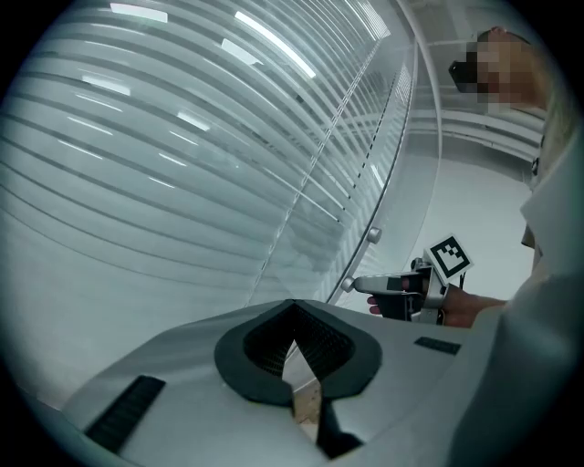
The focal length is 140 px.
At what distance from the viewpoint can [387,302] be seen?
0.187 metres

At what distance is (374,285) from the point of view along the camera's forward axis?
18.9 cm
